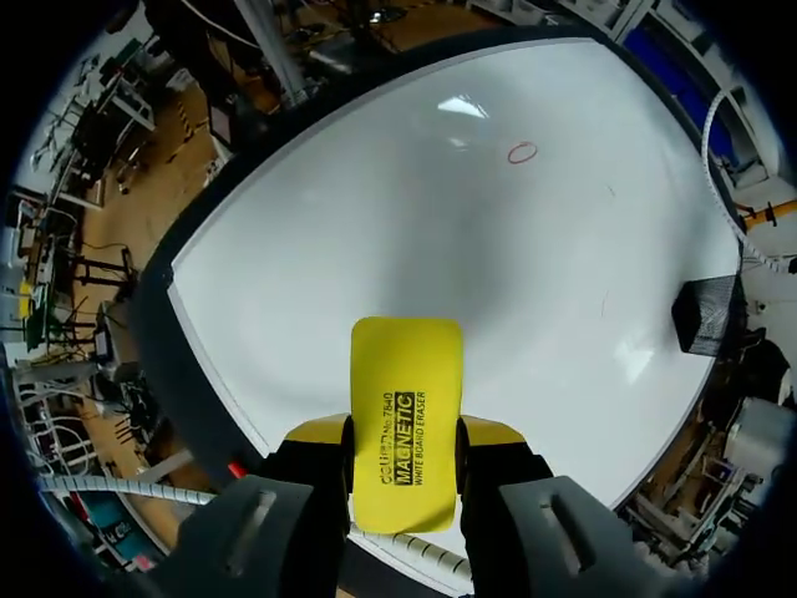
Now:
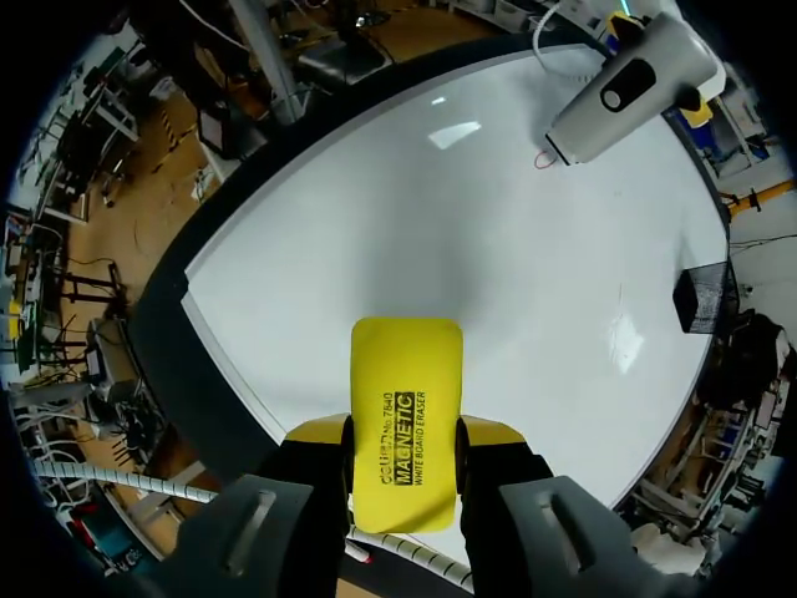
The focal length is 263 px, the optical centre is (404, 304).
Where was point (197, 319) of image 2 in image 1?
[180, 309]
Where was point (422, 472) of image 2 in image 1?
moved
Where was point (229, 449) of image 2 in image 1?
[205, 431]
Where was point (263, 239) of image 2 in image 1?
[235, 240]
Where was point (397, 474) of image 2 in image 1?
moved
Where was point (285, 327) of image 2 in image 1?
[250, 323]
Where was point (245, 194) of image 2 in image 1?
[224, 196]
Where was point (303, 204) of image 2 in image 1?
[271, 206]
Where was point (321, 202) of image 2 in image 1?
[287, 204]
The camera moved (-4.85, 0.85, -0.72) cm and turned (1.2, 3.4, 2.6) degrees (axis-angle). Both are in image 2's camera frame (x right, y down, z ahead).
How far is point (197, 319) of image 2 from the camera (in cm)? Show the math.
In image 1: (180, 309)
Lens distortion: too large to triangulate
Depth ≈ 19.8 cm
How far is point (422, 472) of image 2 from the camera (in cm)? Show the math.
In image 1: it moved, so can't triangulate
Depth ≈ 9.0 cm
